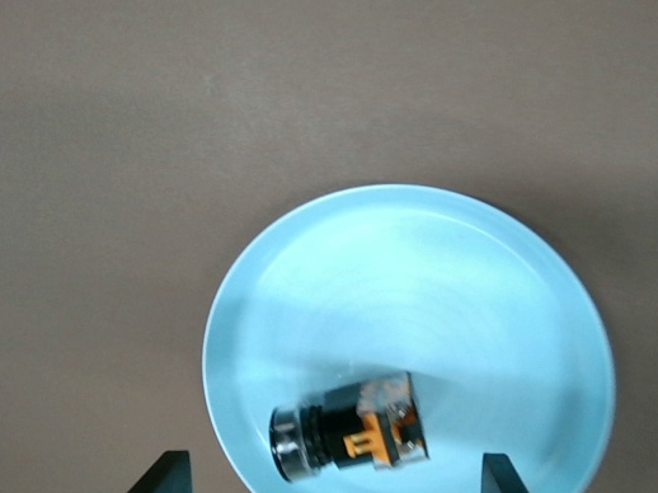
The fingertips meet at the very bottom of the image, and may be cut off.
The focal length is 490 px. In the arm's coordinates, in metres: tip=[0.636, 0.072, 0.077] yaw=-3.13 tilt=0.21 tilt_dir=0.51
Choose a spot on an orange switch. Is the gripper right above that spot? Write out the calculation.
Orange switch: at (351, 440)
Going straight down, the gripper lands at: (362, 422)
Offset right in the picture ~ -0.005 m
Offset up in the picture ~ -0.008 m
Picture right, in the arm's axes = (cos(yaw), sin(yaw)) = (cos(-3.13), sin(-3.13)) = (-1.000, -0.012)
Picture up, in the arm's axes = (-sin(yaw), cos(yaw)) = (0.012, -1.000)
Move = offset right * picture right + offset up * picture up = -0.005 * (-1.000, -0.012) + (-0.008) * (0.012, -1.000) = (0.005, 0.008) m
Goal = tip + move = (0.636, 0.072) + (0.005, 0.008) = (0.641, 0.080) m
Distance to move = sqrt(0.005**2 + 0.008**2) = 0.009 m
Lined up (within 0.02 m)? 0.009 < 0.02, so yes
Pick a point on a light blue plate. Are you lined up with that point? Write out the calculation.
Light blue plate: at (490, 301)
Going straight down, the gripper lands at: (362, 422)
Offset right in the picture ~ 0.053 m
Offset up in the picture ~ 0.046 m
Picture right, in the arm's axes = (cos(yaw), sin(yaw)) = (cos(-3.13), sin(-3.13)) = (-1.000, -0.012)
Picture up, in the arm's axes = (-sin(yaw), cos(yaw)) = (0.012, -1.000)
Move = offset right * picture right + offset up * picture up = 0.053 * (-1.000, -0.012) + 0.046 * (0.012, -1.000) = (-0.052, -0.047) m
Goal = tip + move = (0.636, 0.072) + (-0.052, -0.047) = (0.584, 0.025) m
Distance to move = sqrt((-0.052)**2 + (-0.047)**2) = 0.070 m
Lined up (within 0.02 m)? 0.070 >= 0.02, so no
